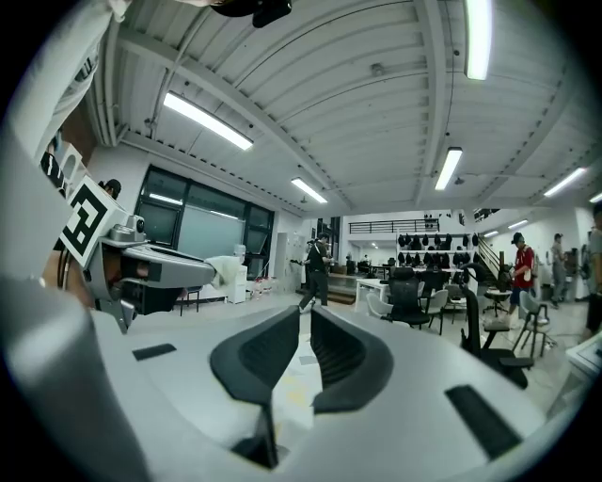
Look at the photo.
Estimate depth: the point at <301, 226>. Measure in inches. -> 202.7 inches.
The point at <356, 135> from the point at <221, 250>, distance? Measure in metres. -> 3.645 metres.
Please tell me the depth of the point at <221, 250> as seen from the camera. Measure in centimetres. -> 320.8 centimetres.
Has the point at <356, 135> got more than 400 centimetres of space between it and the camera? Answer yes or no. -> No.
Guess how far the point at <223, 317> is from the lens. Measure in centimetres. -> 203.1 centimetres.
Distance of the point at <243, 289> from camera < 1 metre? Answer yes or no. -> No.
